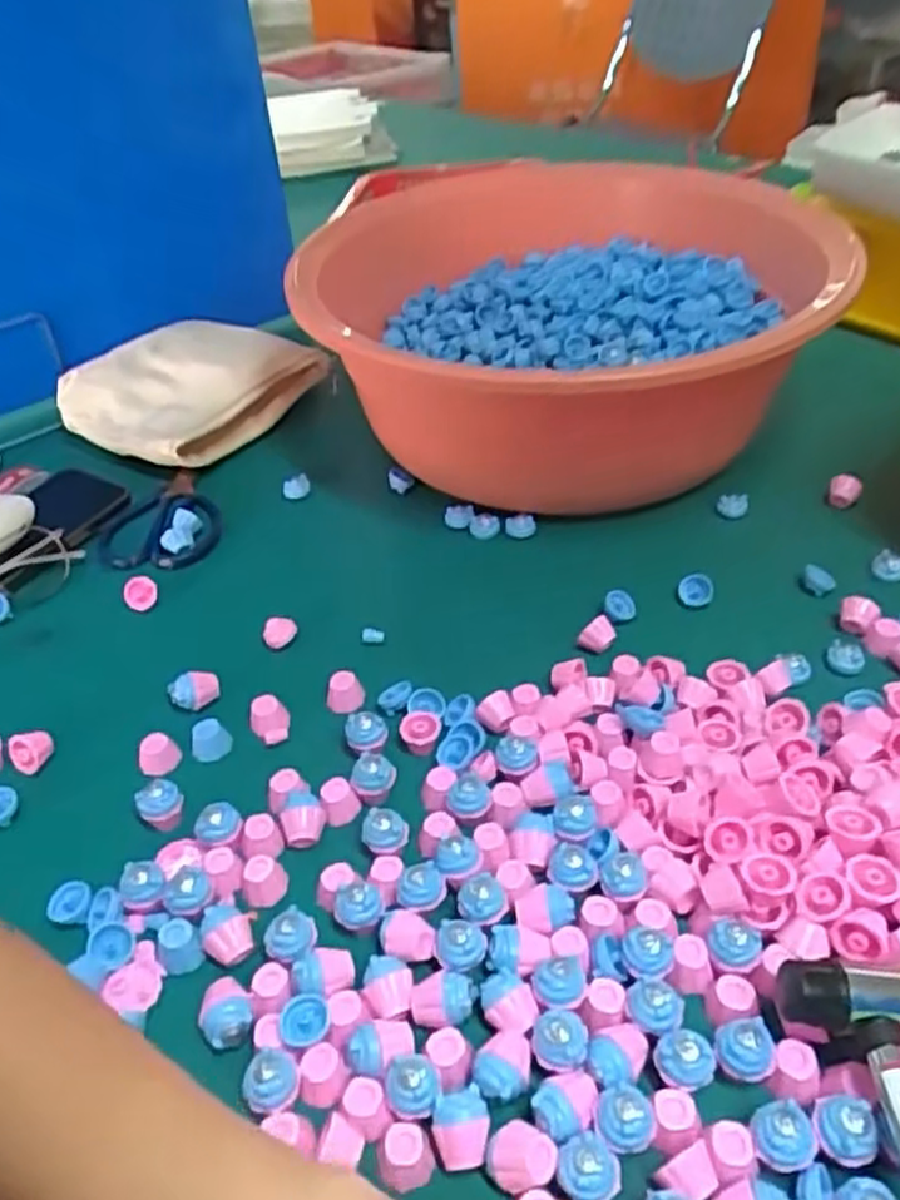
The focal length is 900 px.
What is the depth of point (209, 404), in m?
0.681
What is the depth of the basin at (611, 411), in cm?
65.9
